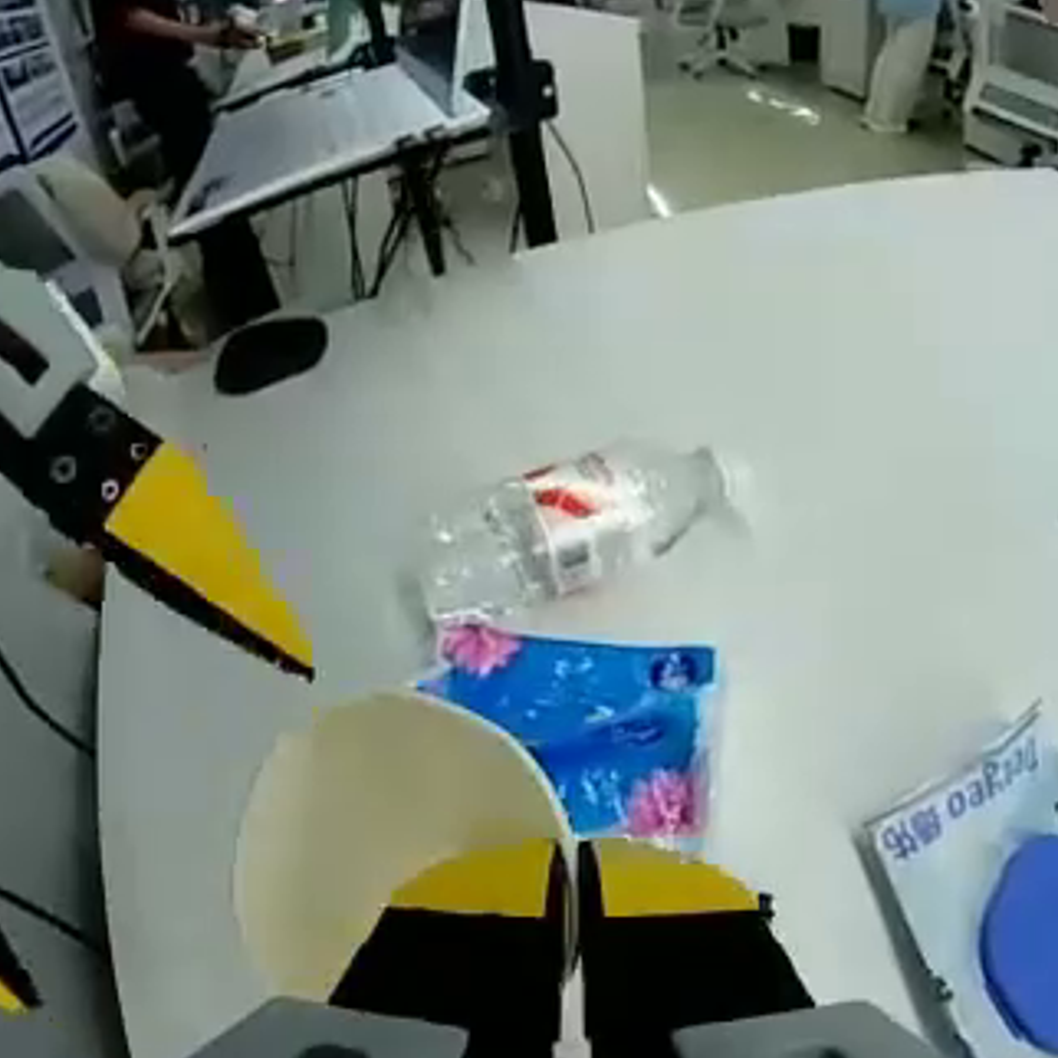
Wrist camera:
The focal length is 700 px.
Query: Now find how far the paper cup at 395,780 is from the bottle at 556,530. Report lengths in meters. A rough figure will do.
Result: 0.20 m.
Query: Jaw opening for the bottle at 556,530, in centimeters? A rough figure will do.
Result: 6 cm.
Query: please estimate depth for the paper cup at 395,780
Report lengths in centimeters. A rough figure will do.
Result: 13 cm.
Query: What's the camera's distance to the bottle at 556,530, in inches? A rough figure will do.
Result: 12 in.
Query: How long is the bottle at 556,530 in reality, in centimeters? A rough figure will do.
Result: 16 cm.
